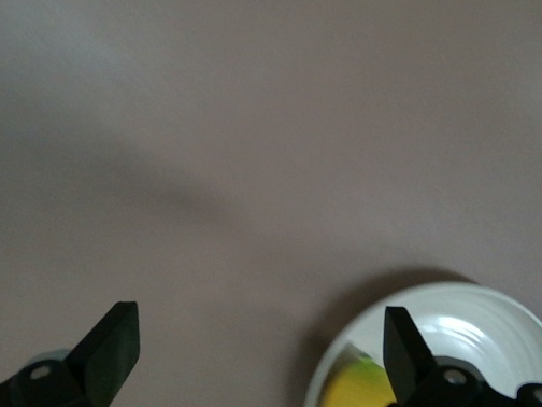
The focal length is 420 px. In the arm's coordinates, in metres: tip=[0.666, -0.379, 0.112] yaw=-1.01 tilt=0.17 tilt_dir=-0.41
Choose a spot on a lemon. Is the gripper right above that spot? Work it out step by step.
Lemon: at (355, 395)
Spot straight below the gripper: (250, 272)
Error right in the image ≈ 0.060 m
Error up in the image ≈ -0.073 m
Image right, in the arm's axes = (cos(yaw), sin(yaw)) = (cos(-1.01), sin(-1.01)) = (0.532, -0.847)
Image up, in the arm's axes = (-sin(yaw), cos(yaw)) = (0.847, 0.532)
Move = error right · image right + error up · image up = 0.060 · (0.532, -0.847) + (-0.073) · (0.847, 0.532) = (-0.030, -0.090) m
Target = tip + move = (0.666, -0.379) + (-0.030, -0.090) = (0.636, -0.469) m
Length of the move = √((-0.030)² + (-0.090)²) = 0.095 m
Lined up (within 0.02 m)? 0.095 ≥ 0.02, so no
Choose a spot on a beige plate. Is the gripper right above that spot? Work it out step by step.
Beige plate: at (489, 331)
Spot straight below the gripper: (250, 272)
Error right in the image ≈ 0.156 m
Error up in the image ≈ -0.047 m
Image right, in the arm's axes = (cos(yaw), sin(yaw)) = (cos(-1.01), sin(-1.01)) = (0.532, -0.847)
Image up, in the arm's axes = (-sin(yaw), cos(yaw)) = (0.847, 0.532)
Move = error right · image right + error up · image up = 0.156 · (0.532, -0.847) + (-0.047) · (0.847, 0.532) = (0.043, -0.157) m
Target = tip + move = (0.666, -0.379) + (0.043, -0.157) = (0.709, -0.536) m
Length of the move = √(0.043² + (-0.157)²) = 0.163 m
Lined up (within 0.02 m)? 0.163 ≥ 0.02, so no
